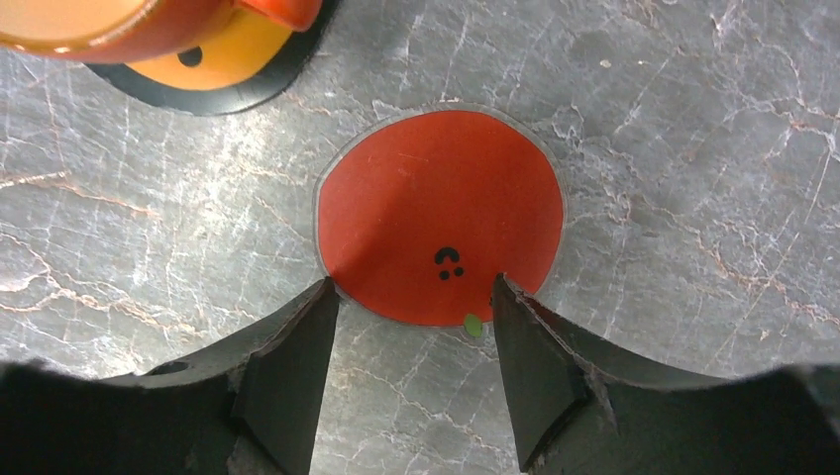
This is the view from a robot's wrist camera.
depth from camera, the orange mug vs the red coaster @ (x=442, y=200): closer
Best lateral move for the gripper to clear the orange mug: right.
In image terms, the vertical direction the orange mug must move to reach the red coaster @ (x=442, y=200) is down.
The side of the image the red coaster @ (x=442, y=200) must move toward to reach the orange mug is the left.
